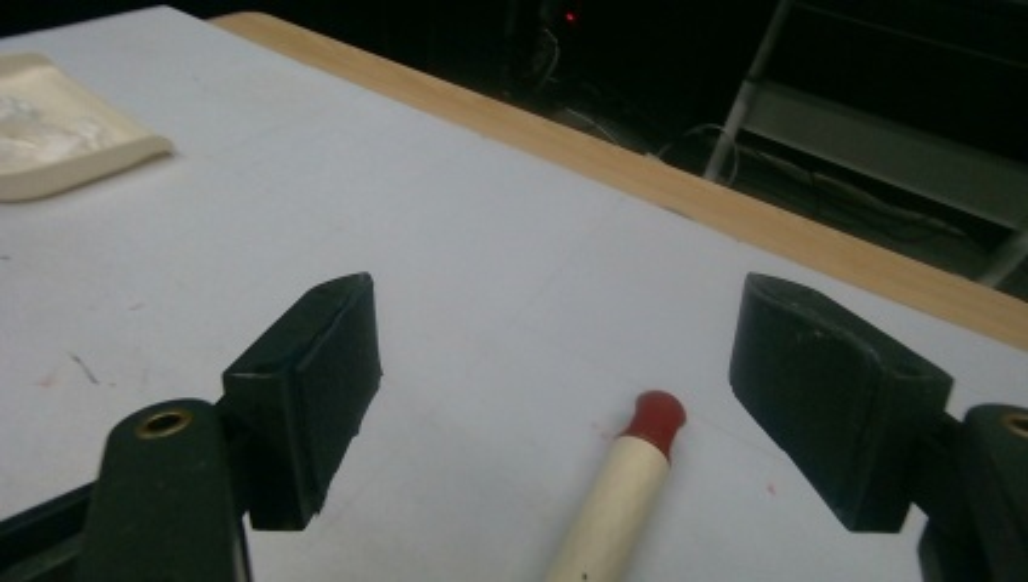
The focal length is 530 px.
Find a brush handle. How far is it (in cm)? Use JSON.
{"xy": [604, 532], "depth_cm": 17.6}
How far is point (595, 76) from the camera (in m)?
1.832
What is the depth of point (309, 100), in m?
0.418
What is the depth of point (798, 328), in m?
0.083
